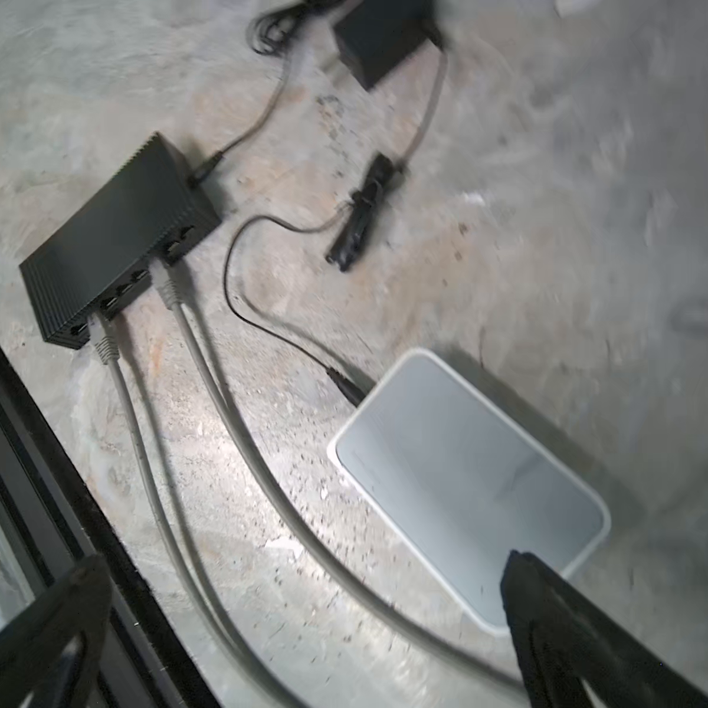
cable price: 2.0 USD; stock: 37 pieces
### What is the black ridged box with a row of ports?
A network switch

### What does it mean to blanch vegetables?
Boil briefly, then cool in ice water

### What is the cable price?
2.0 USD

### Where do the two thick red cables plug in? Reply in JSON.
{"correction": "the two thick cables are grey, not red", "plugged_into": "the black ridged box"}

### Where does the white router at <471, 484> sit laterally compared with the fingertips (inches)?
right: 3.1 in

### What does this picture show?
Two network devices, one black and one white and grey, lie with their cables and a black power adapter on a mottled grey surface, with dark gripper fingers at the bottom.

